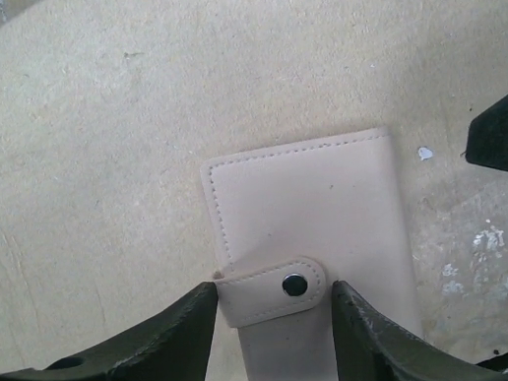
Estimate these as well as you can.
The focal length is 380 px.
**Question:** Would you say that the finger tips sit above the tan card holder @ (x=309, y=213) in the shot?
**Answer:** no

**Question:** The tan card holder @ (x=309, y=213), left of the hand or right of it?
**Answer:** right

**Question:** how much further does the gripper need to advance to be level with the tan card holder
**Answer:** 1.8cm

